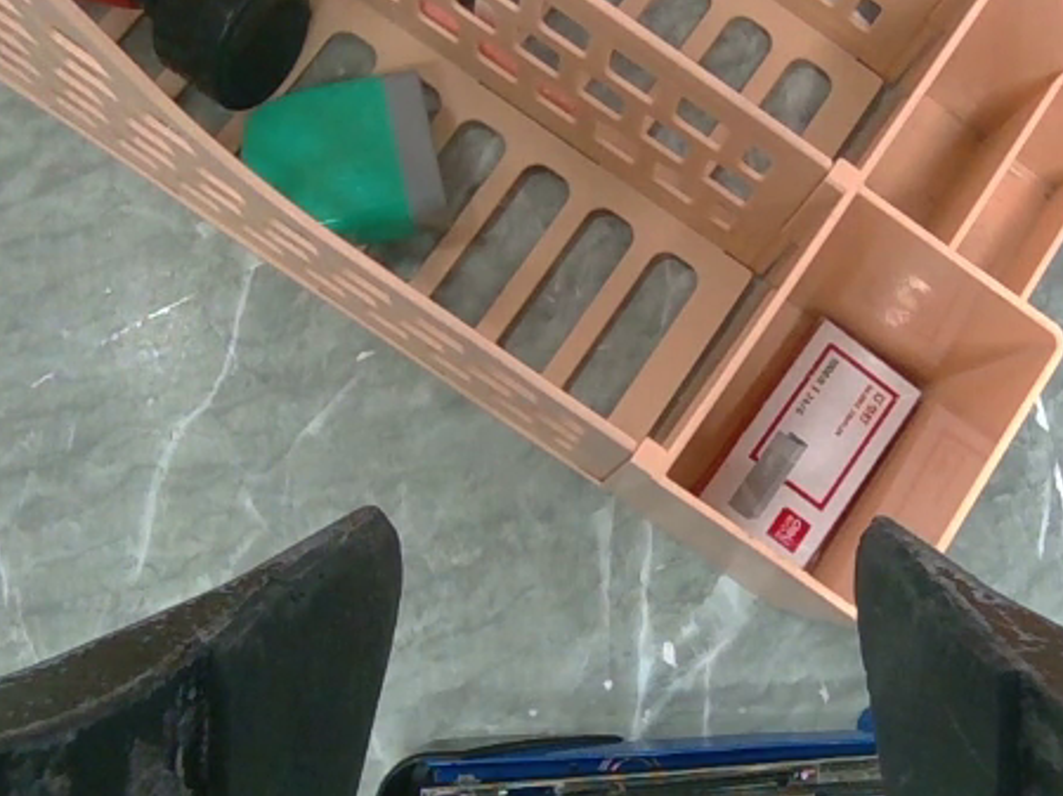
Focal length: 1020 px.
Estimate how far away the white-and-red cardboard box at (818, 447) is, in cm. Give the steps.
Actual span ~ 3.6 cm
Opposite edges: (761, 408), (863, 478)
Apparent span = sqrt((863 - 761)**2 + (478 - 408)**2) = 124 px
Depth = focal length * actual span / apparent span = 1020 * 3.6 / 124 = 29.6 cm
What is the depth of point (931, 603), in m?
0.106
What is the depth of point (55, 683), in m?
0.082
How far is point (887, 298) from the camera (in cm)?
27.6
